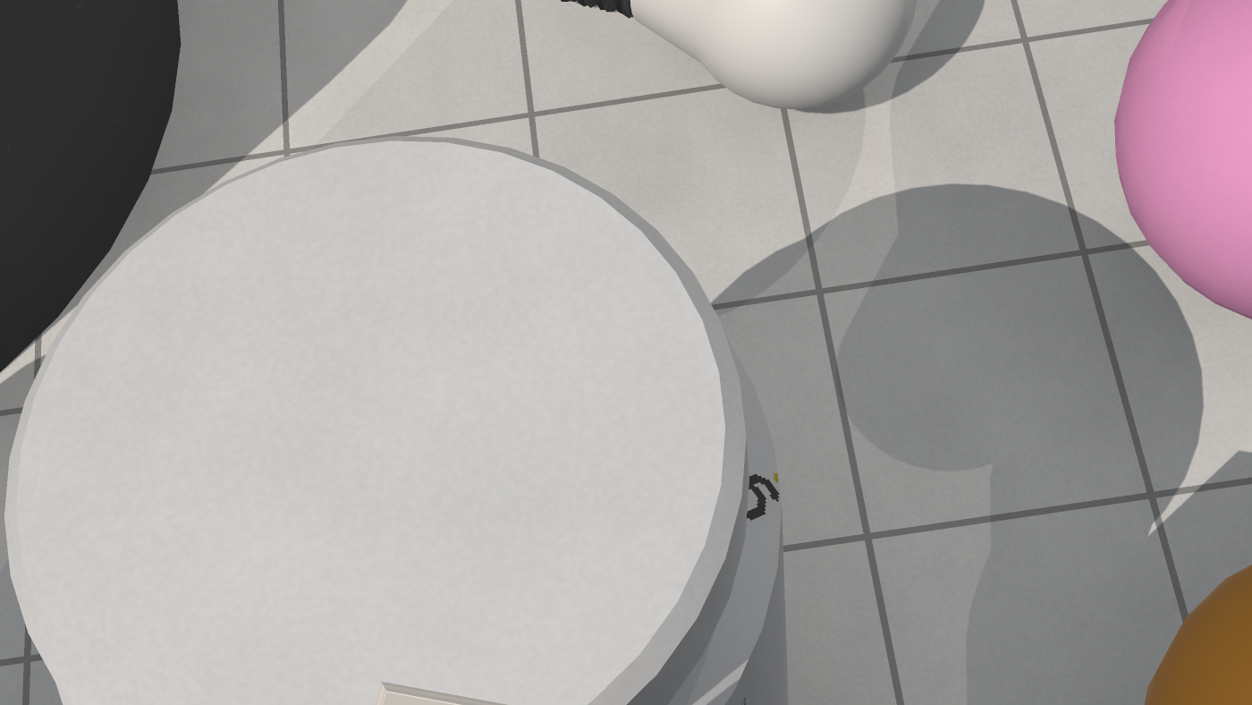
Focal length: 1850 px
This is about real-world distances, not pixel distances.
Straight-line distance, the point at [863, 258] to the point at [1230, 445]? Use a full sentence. Going straight from the point at [863, 258] to the point at [1230, 445] covers 2.9 inches.
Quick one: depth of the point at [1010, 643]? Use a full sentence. The point at [1010, 643] has a depth from the camera of 12.2 inches.
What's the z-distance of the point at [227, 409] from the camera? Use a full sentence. The point at [227, 409] lies at roughly 7.5 inches from the camera.
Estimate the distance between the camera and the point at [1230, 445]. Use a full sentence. The z-distance from the camera to the point at [1230, 445] is 12.7 inches.
